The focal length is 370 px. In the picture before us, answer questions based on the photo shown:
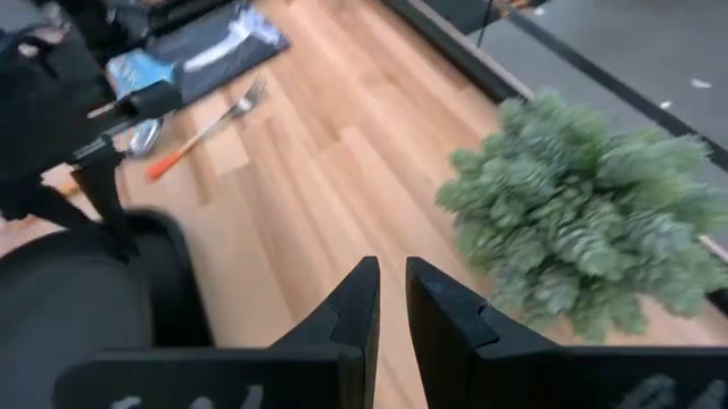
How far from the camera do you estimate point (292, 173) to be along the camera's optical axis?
385mm

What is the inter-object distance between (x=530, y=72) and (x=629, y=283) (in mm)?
1588

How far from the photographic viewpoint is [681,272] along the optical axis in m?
0.17

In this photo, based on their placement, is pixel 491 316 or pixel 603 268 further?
pixel 603 268

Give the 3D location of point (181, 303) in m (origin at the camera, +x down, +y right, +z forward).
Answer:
(0.087, -0.160, 0.327)

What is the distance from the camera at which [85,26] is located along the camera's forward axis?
50.5 cm

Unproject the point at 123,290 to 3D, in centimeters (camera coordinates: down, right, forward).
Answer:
(5.9, -16.6, 25.6)

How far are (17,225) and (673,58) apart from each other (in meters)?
2.03

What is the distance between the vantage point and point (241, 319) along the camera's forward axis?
1.031 feet

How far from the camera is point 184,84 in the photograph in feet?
1.57

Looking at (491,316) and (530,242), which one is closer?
(491,316)

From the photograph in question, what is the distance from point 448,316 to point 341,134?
0.35 m

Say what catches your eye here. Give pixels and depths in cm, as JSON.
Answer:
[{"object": "fork", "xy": [221, 122], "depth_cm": 44.0}]

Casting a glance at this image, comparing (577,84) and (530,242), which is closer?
(530,242)

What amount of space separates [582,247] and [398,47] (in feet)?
1.21

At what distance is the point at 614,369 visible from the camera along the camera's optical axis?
0.111ft

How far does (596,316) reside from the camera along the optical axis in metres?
0.19

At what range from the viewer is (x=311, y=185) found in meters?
0.37
